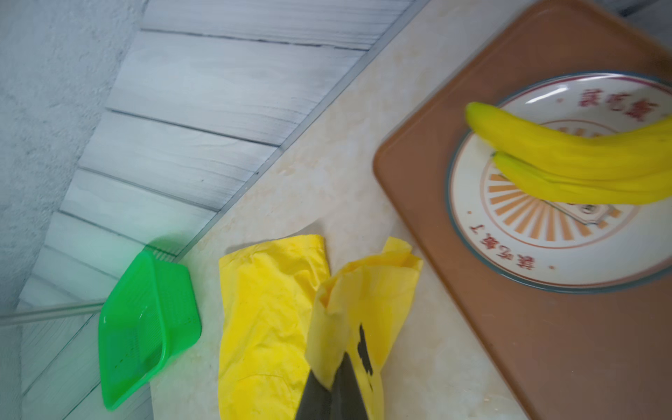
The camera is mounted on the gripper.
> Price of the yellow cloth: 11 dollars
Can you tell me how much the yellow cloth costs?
The yellow cloth costs 11 dollars.
> What is the distance between the plate @ (472,225) and the surface at (471,158), measured point to point? Roughly is fine. Write numbers in words.
seven centimetres
> Please tell me the depth of the plate @ (472,225) as seen from the camera. Roughly is fine. Write numbers in words.
twenty-seven centimetres
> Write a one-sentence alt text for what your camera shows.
A gripper holds up part of a yellow cloth beside a green basket and a plate of bananas on a brown tray.
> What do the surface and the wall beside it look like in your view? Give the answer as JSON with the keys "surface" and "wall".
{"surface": "beige, marble-patterned", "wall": "pale grey, plank-patterned"}
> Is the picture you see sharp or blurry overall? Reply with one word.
Blurry
